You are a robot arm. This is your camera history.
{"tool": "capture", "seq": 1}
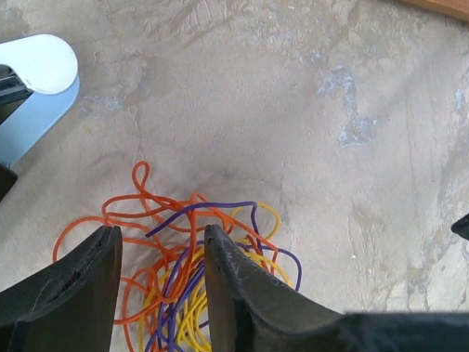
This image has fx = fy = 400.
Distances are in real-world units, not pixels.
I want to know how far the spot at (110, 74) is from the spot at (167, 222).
The distance is about 0.085 metres.
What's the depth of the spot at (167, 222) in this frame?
0.219 metres.
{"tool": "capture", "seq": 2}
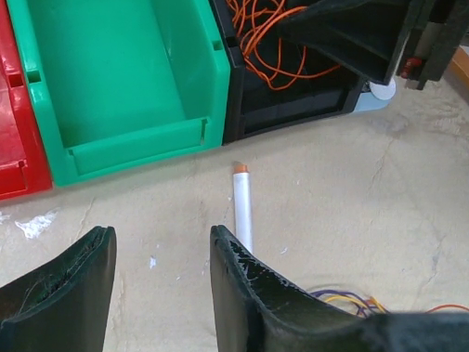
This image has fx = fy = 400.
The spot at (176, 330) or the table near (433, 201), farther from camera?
The farther one is the table near (433, 201).
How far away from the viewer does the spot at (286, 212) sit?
About 0.340 metres.
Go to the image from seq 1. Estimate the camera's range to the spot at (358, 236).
About 0.291 metres.
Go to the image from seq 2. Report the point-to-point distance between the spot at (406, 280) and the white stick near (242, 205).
Approximately 0.168 metres.
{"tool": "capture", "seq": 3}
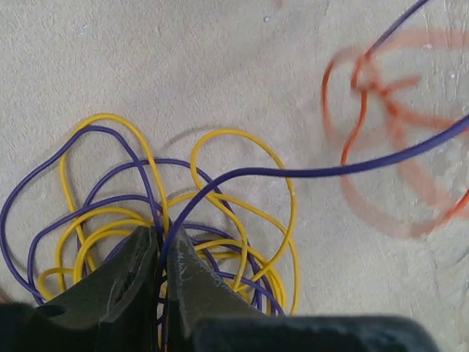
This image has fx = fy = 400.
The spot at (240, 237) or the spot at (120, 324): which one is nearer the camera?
The spot at (120, 324), I think.
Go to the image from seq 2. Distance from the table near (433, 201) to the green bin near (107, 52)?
Somewhere around 0.322 metres.
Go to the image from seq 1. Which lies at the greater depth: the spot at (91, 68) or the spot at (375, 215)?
The spot at (375, 215) lies farther out.
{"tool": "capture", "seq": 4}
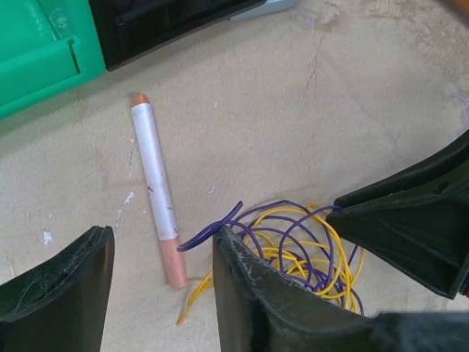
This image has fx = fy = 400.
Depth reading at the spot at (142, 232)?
Maybe 0.248 metres.
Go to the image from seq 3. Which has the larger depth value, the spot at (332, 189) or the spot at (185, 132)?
The spot at (332, 189).
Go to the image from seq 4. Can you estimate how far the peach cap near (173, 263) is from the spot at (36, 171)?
Estimated: 0.101 metres.
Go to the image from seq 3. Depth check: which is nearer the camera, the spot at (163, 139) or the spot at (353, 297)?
The spot at (163, 139) is in front.
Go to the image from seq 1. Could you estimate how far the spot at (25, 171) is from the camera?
The spot at (25, 171) sits about 0.181 metres away.
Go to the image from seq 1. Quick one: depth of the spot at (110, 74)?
Somewhere near 0.201 metres.
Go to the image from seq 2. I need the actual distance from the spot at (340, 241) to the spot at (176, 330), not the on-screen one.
0.156 metres
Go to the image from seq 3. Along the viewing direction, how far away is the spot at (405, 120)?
The depth is 0.193 metres.
